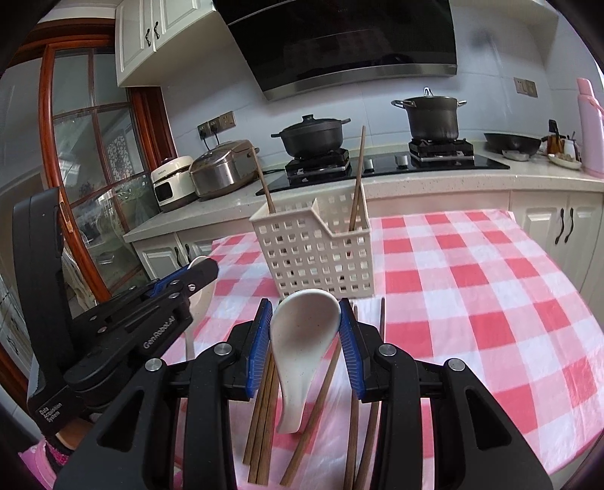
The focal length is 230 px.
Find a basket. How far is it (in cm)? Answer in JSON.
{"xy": [307, 242], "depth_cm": 29.3}
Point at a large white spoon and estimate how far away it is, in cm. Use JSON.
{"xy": [305, 323], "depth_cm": 11.9}
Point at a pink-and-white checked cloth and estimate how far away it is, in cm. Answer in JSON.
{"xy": [470, 290], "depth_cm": 27.0}
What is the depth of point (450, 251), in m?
0.366
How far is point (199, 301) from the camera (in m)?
0.162
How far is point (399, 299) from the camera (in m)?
0.304
